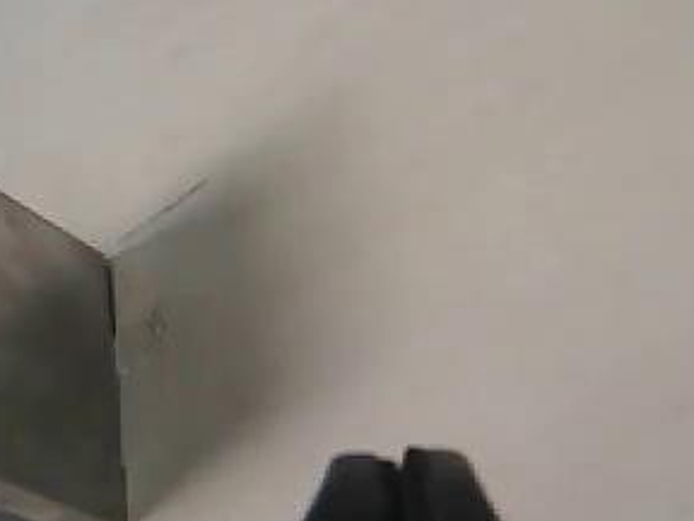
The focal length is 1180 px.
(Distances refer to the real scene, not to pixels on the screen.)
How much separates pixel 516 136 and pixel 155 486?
5.64 inches

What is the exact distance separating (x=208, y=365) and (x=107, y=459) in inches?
1.56

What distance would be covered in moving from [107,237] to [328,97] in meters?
0.098

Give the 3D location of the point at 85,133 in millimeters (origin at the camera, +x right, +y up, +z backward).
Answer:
(-102, 50, -470)

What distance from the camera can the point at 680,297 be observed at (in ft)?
0.879

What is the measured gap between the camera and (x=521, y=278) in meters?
0.300

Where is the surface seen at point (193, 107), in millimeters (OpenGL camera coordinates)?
(-55, 56, -432)

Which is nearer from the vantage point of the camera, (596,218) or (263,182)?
(596,218)

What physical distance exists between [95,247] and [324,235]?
0.108 m

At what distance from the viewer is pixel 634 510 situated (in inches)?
9.85

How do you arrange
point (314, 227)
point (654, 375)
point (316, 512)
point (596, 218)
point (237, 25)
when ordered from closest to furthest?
point (316, 512)
point (654, 375)
point (596, 218)
point (314, 227)
point (237, 25)

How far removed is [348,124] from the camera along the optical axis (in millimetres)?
373

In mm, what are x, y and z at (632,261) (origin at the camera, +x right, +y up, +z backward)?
(68, 0, -281)

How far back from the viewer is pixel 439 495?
106 millimetres

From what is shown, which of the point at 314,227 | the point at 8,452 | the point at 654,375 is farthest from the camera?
the point at 314,227

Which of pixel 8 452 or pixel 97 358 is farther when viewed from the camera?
pixel 97 358

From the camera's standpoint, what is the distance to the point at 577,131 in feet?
1.024

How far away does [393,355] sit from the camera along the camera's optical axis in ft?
1.030

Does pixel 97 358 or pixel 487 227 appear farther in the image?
pixel 97 358

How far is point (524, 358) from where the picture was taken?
11.33 inches

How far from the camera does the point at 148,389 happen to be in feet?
1.212

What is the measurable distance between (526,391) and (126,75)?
25.2 cm

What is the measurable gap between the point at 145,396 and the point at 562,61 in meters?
0.161
